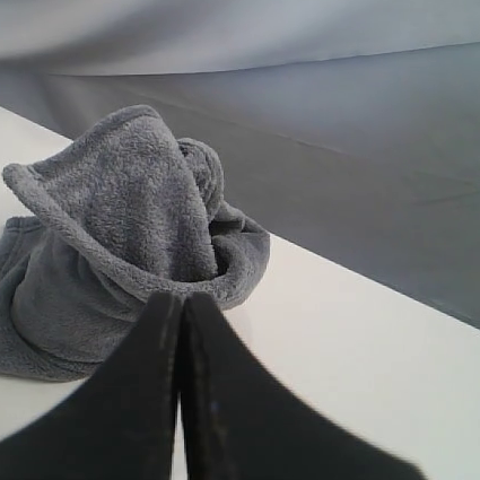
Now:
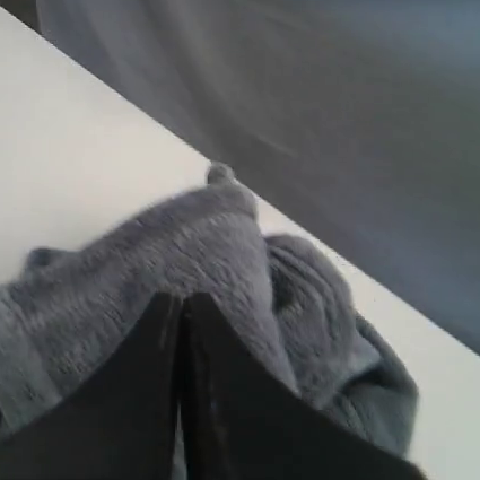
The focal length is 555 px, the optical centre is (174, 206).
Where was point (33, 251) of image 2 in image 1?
[12, 220]
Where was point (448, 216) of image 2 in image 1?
[310, 238]
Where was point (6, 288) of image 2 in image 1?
[30, 166]
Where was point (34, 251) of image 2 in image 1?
[12, 220]
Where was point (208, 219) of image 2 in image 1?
[139, 118]
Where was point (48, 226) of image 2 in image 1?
[18, 209]
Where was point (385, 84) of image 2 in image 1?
[246, 141]
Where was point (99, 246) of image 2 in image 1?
[82, 141]
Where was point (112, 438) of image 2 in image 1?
on the gripper
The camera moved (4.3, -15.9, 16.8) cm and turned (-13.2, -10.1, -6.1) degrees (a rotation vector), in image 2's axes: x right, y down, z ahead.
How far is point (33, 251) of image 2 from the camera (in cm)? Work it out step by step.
In image 1: (12, 220)
Lens distortion: small
Corrected for the turn = (12, 220) rotated by (13.2, 10.1, 6.1) degrees = (118, 80)
Shift in y = 80 − 251 = -171 px
Pixels from centre = 80 − 206 = -126 px
Depth = (focal length × move down − pixels from centre × move ahead) / shift = (555 × (-15.9) − (-126) × 16.8) / (-171) = (-8824.5 − (-2116.8)) / (-171) = -6707.7 / (-171) = 39.2 cm
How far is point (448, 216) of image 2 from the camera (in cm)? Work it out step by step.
In image 1: (310, 238)
Lens distortion: small
Corrected for the turn = (310, 238) rotated by (13.2, 10.1, 6.1) degrees = (424, 128)
Shift in y = 128 − 216 = -88 px
Pixels from centre = 128 − 206 = -78 px
Depth = (focal length × move down − pixels from centre × move ahead) / shift = (555 × (-15.9) − (-78) × 16.8) / (-88) = (-8824.5 − (-1310.4)) / (-88) = -7514.1 / (-88) = 85.4 cm
